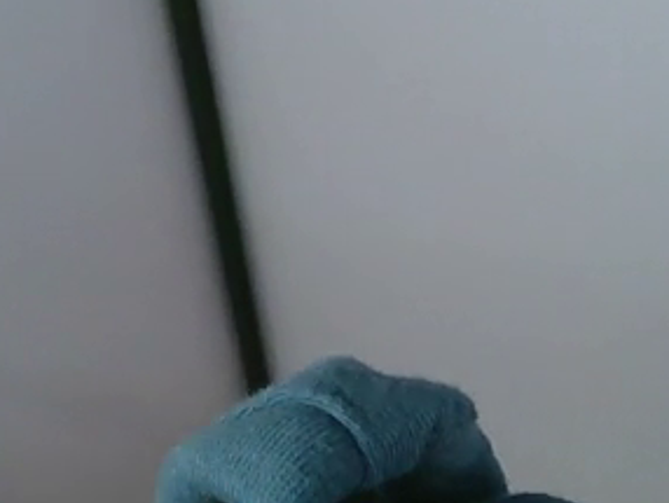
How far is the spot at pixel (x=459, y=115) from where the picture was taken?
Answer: 69.8cm
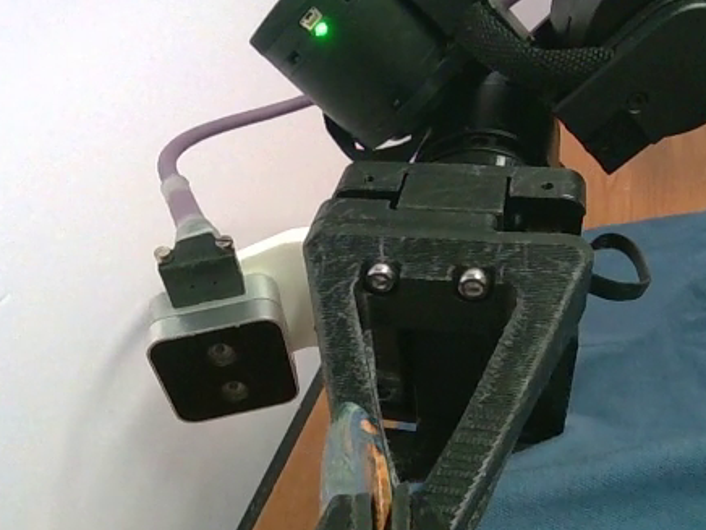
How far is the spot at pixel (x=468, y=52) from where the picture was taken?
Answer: 20.4cm
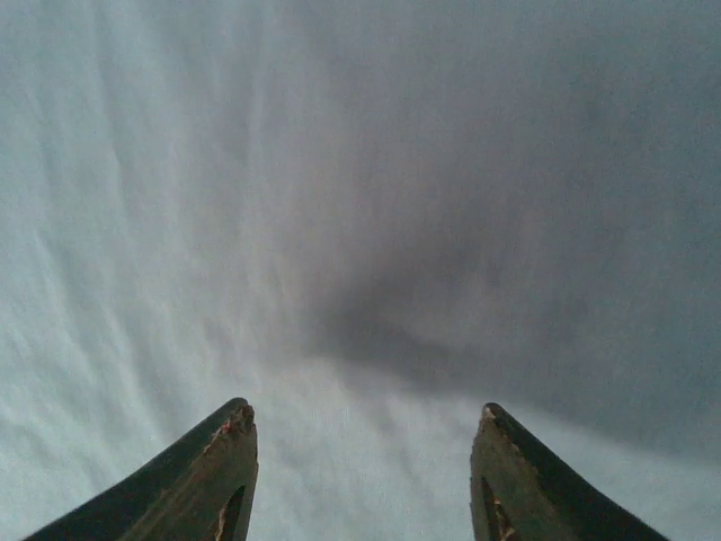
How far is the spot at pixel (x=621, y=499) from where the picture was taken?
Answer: 11.0cm
